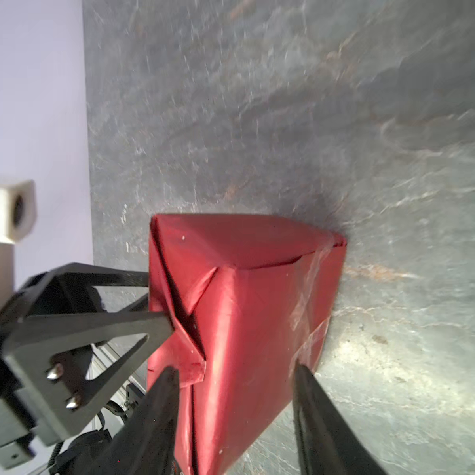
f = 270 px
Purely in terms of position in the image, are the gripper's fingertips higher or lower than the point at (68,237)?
In the image, the gripper's fingertips appear lower than the point at (68,237).
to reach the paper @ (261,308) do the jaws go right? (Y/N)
Y
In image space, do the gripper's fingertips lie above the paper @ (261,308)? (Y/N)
N.
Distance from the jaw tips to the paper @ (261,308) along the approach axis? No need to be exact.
5 centimetres along the approach axis.
